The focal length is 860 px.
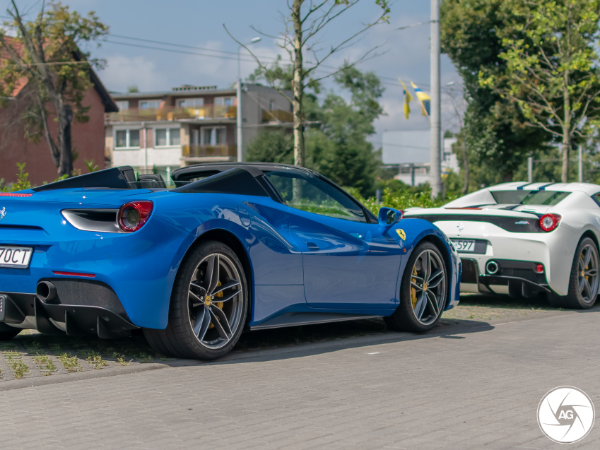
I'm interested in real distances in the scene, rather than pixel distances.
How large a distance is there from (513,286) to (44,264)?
214 inches

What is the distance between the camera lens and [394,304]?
710 cm

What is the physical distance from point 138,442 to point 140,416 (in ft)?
1.55

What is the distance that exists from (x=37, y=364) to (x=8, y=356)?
0.39 metres

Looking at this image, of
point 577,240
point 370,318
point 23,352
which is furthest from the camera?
point 577,240

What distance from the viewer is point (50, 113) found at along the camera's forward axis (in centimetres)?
4618

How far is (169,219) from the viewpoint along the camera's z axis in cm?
517

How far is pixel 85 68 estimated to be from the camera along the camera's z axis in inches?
1798

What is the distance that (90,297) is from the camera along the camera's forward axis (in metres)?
5.06

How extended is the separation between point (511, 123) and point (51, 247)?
1456 inches

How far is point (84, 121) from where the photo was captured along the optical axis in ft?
152

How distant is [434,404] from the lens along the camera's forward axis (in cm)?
452

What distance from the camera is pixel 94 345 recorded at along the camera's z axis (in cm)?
605

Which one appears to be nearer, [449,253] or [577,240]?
[449,253]

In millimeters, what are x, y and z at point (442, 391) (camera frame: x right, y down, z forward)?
(800, 939, 4862)

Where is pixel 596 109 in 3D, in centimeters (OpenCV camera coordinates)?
(809, -315, 2356)

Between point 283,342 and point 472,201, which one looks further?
point 472,201

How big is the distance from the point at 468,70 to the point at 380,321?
109 ft

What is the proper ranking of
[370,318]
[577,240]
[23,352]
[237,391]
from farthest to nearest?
[577,240] → [370,318] → [23,352] → [237,391]

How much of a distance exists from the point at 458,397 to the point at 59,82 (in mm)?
43874

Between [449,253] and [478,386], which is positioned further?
[449,253]

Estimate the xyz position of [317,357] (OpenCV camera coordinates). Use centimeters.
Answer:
(12, 92, 601)

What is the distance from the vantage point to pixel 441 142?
17717mm
